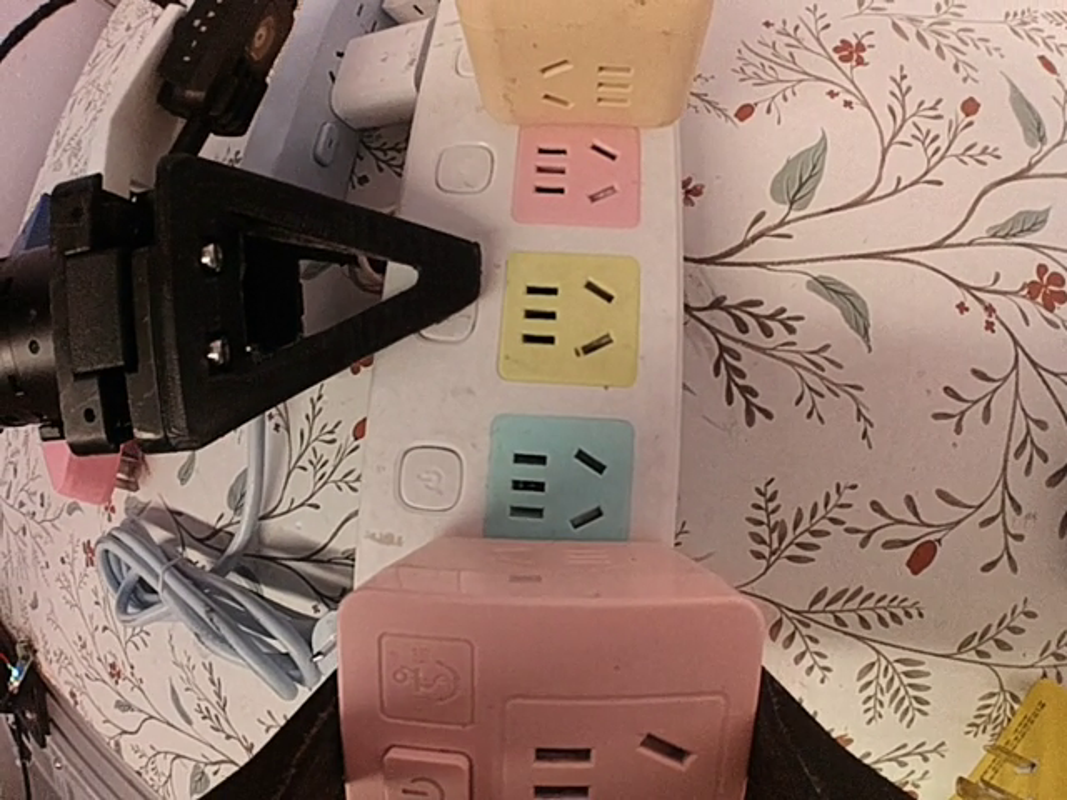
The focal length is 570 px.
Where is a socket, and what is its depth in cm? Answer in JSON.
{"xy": [561, 470], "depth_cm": 13.3}
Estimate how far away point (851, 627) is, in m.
0.137
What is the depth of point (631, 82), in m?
0.122
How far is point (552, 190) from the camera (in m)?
0.145
